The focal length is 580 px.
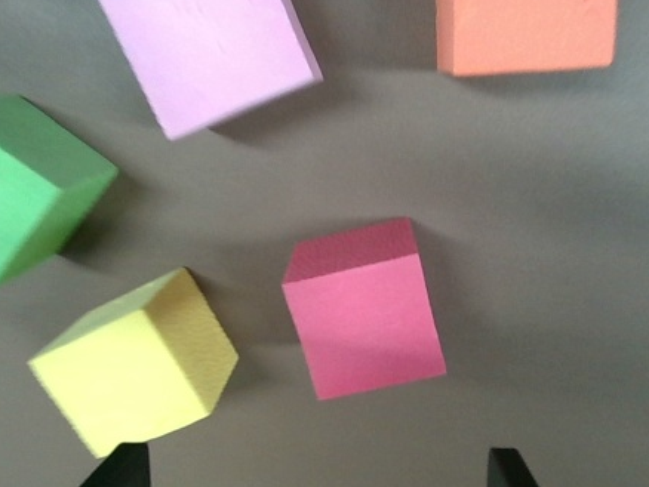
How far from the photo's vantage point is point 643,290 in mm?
298

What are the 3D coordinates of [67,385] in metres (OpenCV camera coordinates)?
(-0.118, 0.066, 0.268)

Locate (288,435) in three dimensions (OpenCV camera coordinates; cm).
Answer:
(-2.1, 11.4, 33.7)

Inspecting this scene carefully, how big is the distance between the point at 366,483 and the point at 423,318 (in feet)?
0.490

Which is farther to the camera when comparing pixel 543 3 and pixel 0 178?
pixel 0 178

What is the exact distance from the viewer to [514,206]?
29.0 cm

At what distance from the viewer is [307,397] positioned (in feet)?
1.078

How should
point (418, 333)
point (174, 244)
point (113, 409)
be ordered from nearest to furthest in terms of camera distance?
point (418, 333) < point (113, 409) < point (174, 244)

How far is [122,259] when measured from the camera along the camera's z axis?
0.312m

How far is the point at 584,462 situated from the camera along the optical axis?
13.02 inches

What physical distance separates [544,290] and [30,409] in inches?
11.88

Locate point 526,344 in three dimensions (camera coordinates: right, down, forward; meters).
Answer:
(0.112, 0.056, 0.311)

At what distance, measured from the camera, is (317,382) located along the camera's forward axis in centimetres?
26.0

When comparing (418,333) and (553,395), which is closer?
(418,333)

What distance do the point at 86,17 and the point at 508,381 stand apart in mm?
287

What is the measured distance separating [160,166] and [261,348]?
112 millimetres

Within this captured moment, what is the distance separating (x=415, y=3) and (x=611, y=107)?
0.107m

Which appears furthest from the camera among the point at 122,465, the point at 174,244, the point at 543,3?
the point at 174,244

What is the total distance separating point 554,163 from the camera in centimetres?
28.3

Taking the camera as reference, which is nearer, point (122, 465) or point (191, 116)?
point (122, 465)

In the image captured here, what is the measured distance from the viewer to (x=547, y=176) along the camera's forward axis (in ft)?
0.934

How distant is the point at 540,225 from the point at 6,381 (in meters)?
0.311

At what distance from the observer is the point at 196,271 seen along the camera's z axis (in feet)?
1.021
